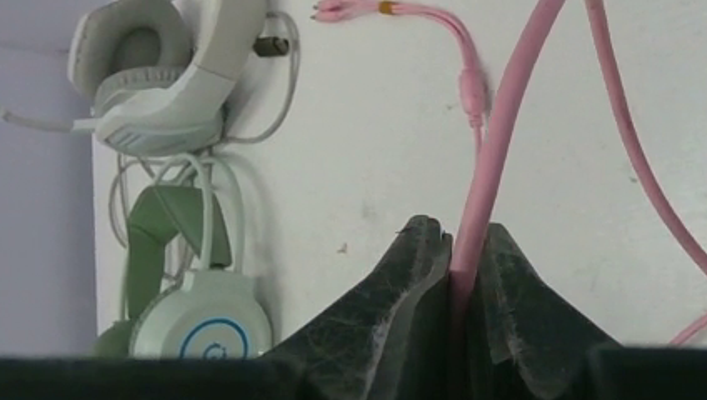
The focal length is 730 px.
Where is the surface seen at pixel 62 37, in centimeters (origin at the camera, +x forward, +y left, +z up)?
(88.5, 33.2, 19.0)

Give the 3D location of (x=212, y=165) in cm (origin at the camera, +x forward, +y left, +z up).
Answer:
(68.2, 12.4, 3.2)

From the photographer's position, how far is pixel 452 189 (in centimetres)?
44.9

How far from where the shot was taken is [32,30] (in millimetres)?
857

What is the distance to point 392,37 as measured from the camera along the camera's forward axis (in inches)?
19.48

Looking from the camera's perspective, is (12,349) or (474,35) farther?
(12,349)

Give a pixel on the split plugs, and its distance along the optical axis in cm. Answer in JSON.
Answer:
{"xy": [335, 2], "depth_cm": 53.4}

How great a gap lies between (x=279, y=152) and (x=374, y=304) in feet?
1.68

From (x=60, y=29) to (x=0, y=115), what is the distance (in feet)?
0.81

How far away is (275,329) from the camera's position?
59.9 cm

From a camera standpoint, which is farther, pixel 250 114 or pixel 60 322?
pixel 60 322

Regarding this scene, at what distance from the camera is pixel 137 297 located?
69.7 centimetres

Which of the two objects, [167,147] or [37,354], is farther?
[37,354]

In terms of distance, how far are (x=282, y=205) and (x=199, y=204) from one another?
0.08 m

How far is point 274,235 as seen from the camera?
0.60 metres

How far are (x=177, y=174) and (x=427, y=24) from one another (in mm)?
322

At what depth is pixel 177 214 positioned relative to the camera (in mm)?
625

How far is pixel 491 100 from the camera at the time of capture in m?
0.42
